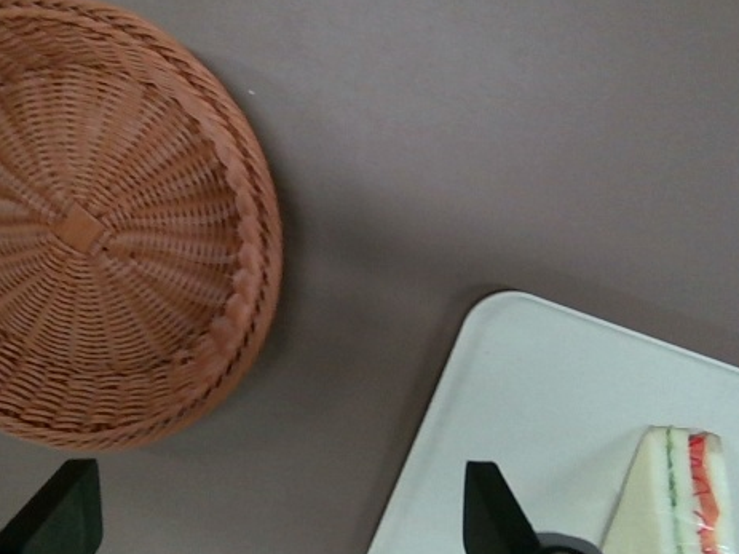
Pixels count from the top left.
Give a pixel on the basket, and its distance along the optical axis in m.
<58, 219>, 0.420 meters
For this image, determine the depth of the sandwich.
0.417 meters.
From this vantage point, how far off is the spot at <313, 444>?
0.465 meters.
